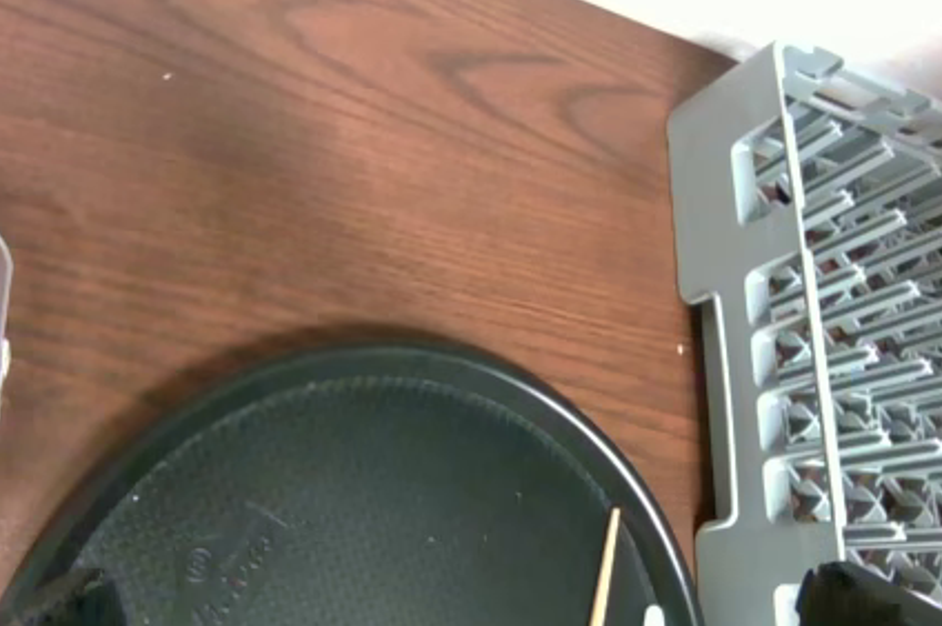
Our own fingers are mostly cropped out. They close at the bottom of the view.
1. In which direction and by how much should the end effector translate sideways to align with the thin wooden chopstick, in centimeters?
Probably 8.9 cm right.
